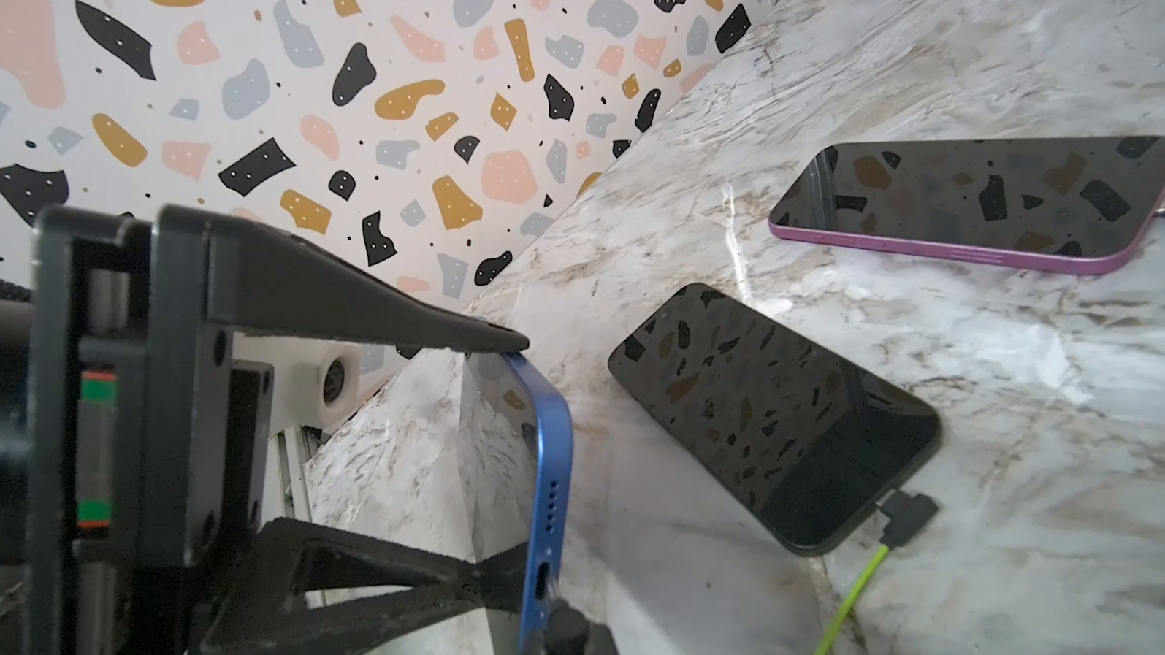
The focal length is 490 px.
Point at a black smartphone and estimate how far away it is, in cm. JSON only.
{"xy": [795, 426], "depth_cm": 19.8}
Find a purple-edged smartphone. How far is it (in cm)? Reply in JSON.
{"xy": [1039, 204], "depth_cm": 20.3}
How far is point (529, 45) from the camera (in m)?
0.48
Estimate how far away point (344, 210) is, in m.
0.45
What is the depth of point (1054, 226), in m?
0.20
